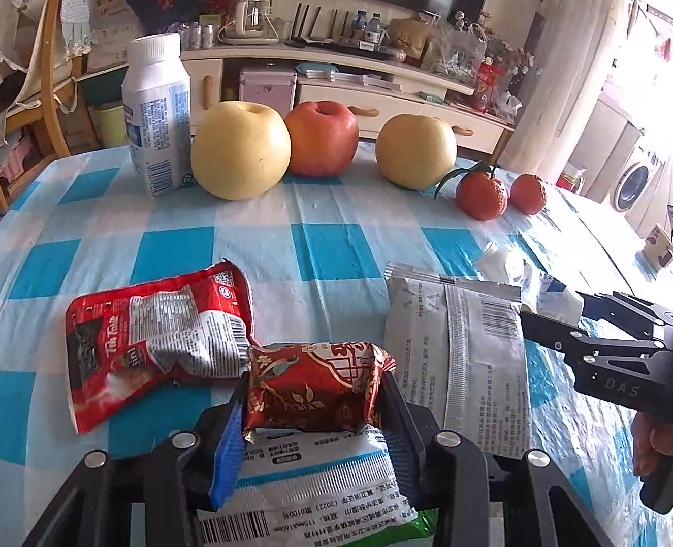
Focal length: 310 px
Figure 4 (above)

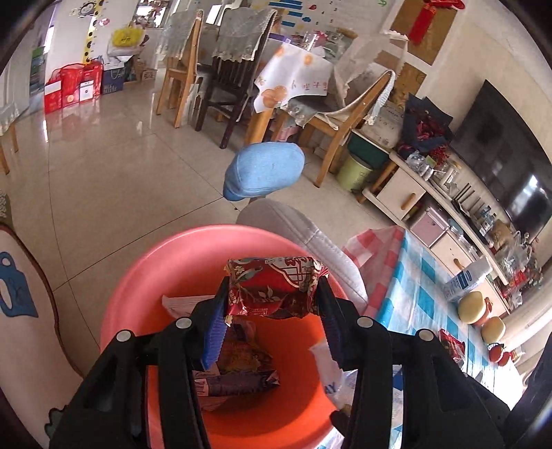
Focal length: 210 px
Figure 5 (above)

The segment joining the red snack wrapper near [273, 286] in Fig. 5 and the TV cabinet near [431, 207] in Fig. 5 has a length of fifty-six inches.
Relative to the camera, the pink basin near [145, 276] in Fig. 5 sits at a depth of six inches.
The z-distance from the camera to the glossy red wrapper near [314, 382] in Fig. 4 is four inches.
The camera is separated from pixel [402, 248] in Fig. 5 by sixteen inches.
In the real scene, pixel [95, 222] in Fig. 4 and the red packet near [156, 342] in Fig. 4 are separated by six inches, point to point.
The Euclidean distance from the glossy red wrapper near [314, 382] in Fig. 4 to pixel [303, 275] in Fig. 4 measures four inches.
